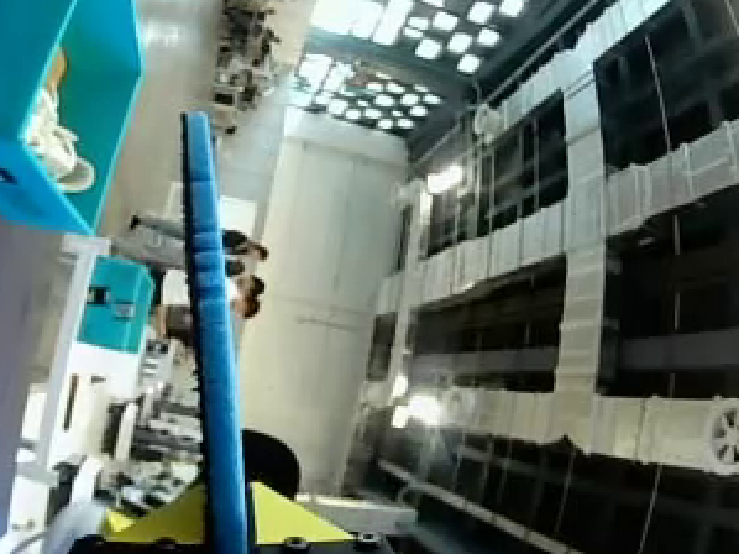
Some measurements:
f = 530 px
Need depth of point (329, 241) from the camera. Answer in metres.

About 8.419 metres.

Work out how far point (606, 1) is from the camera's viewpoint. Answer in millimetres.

Depth: 6328 millimetres.

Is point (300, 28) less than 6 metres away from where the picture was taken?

No.

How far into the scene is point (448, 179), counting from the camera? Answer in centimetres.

Roughly 891.4 centimetres.

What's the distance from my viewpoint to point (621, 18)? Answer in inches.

Its depth is about 235.2 inches.

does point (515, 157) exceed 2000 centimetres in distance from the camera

No.

